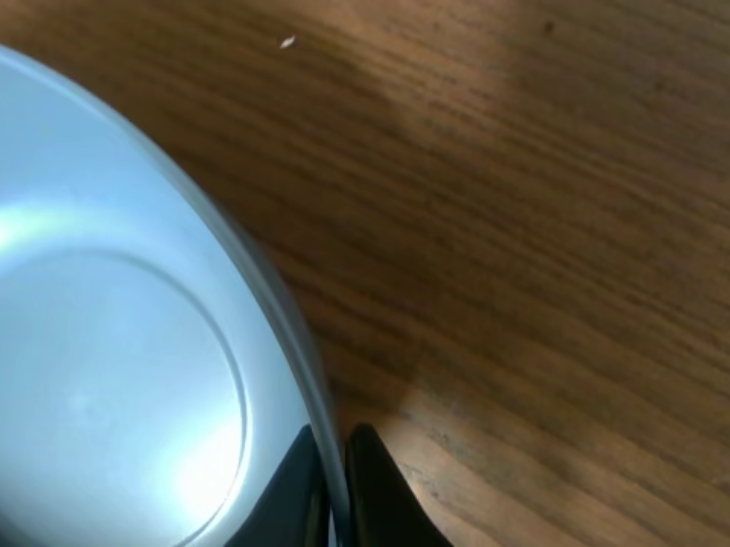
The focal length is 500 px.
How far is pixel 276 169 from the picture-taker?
0.133 metres

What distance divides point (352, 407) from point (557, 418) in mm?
53

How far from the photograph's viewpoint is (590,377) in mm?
129

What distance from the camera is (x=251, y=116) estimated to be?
0.133 meters

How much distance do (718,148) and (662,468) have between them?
80 mm

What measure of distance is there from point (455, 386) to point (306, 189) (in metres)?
0.066

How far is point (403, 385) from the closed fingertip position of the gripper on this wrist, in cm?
4.3

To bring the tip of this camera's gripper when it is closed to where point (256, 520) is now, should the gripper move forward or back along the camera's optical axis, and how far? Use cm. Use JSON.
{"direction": "back", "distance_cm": 3.5}

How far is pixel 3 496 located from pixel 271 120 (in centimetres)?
13.3

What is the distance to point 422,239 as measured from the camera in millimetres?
131

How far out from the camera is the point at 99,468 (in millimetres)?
133

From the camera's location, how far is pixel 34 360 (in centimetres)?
13.4

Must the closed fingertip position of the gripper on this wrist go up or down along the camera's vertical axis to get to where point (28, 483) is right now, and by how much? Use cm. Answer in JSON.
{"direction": "down", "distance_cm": 2.7}

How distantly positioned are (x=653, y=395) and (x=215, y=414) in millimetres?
112

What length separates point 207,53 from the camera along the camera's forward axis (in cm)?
13.3

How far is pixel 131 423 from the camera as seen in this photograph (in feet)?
0.435

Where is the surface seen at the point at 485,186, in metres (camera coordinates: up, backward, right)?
(0.022, -0.129, 0.030)

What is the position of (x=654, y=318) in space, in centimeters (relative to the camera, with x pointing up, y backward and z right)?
(-1.1, -12.7, 7.1)

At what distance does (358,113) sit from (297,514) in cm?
10.0

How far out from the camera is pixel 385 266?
0.433ft

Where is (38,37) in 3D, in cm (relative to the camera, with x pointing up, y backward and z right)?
(7.0, -13.7, -9.6)

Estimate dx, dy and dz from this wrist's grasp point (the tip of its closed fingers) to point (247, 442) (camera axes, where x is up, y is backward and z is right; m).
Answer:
(-0.011, -0.033, -0.023)
